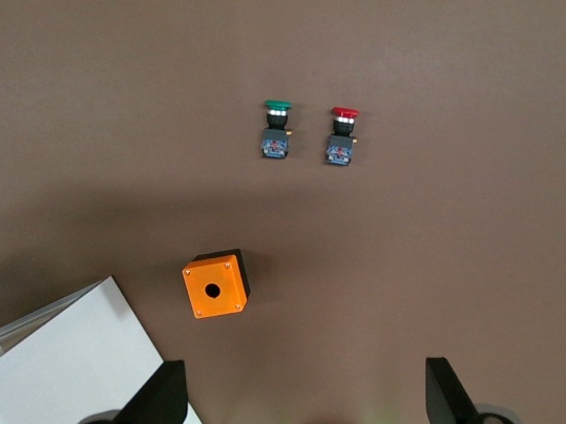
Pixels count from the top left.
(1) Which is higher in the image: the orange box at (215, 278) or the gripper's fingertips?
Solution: the orange box at (215, 278)
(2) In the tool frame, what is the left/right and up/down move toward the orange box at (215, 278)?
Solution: left: 15.3 cm, down: 7.5 cm
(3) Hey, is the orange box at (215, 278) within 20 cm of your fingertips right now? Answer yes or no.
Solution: no
